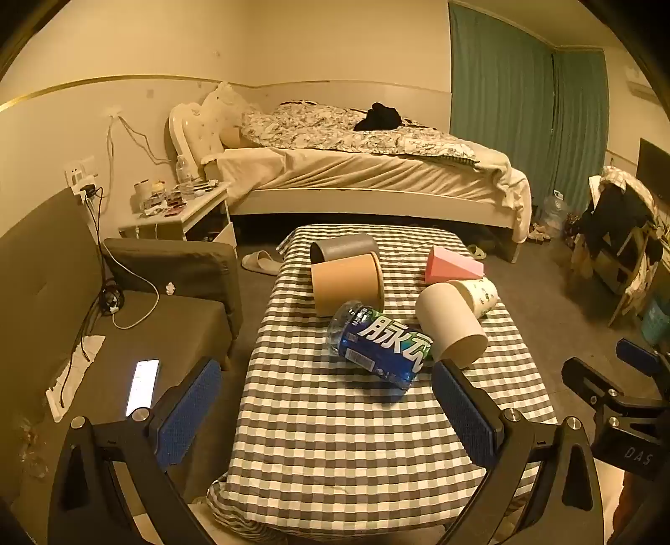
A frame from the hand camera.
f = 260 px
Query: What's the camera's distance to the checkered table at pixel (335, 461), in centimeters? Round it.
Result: Approx. 21 cm
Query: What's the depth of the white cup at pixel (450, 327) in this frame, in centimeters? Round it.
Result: Approx. 26 cm
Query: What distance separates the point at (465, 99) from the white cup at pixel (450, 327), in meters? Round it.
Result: Approx. 3.04 m
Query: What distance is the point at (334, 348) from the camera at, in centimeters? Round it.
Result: Approx. 28 cm
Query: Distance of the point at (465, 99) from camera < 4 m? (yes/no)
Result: Yes
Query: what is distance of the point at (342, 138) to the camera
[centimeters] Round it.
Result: Approx. 126 cm
